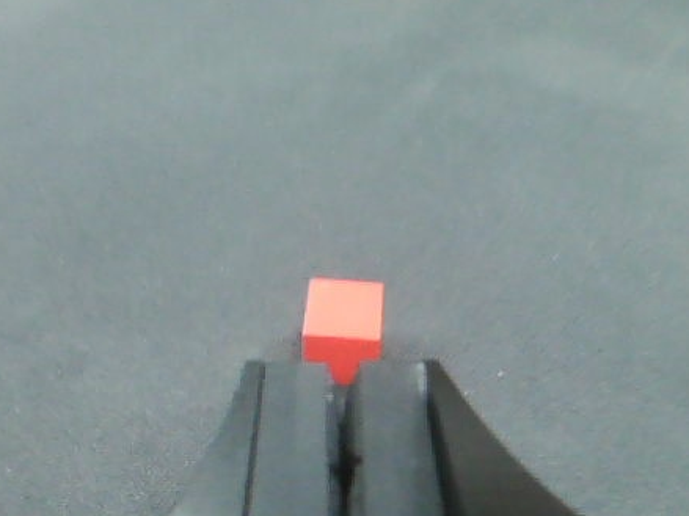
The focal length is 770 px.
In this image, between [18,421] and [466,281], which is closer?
[18,421]

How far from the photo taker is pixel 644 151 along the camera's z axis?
0.505 metres

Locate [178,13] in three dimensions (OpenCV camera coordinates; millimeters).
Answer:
(-137, -203, 629)

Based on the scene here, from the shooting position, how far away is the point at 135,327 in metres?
0.392

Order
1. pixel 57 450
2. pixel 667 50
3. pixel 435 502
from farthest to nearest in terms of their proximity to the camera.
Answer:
pixel 667 50, pixel 57 450, pixel 435 502

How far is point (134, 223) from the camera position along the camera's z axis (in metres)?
0.447

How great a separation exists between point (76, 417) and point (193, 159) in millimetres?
193

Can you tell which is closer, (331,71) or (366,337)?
(366,337)

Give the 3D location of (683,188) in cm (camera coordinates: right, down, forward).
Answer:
(20.7, -4.3, 47.9)

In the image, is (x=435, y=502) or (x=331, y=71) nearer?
(x=435, y=502)

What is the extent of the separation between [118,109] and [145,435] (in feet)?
0.867

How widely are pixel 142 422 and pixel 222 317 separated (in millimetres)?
68

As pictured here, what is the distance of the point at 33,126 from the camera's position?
0.514 metres

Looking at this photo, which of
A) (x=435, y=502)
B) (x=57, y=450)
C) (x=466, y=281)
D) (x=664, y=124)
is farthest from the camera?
(x=664, y=124)

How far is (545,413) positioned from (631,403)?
1.61 inches

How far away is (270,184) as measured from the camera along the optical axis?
1.556ft

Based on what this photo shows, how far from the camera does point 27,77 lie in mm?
555

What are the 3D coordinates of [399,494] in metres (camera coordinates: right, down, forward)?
(0.006, 0.028, 0.094)

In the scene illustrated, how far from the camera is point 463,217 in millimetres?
455

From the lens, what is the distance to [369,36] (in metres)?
0.607

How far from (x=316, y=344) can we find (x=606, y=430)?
0.441 ft

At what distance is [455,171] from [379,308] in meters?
0.159

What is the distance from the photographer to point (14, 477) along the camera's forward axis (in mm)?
333
